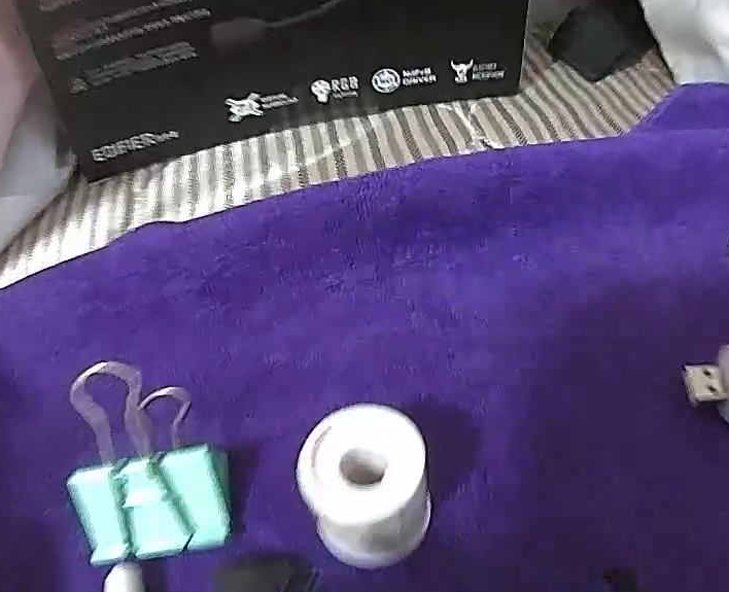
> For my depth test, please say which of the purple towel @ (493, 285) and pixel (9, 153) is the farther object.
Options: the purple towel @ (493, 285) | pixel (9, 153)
pixel (9, 153)
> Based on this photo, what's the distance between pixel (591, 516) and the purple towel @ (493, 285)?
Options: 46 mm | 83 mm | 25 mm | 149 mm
83 mm
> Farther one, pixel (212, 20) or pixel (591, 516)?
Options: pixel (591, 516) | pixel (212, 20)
pixel (212, 20)
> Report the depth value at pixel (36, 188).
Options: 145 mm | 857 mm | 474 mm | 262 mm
262 mm
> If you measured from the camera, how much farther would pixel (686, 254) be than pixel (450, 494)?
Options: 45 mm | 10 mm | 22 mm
45 mm
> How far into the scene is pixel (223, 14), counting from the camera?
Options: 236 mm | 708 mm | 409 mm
236 mm
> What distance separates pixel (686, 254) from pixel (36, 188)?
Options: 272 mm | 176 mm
272 mm
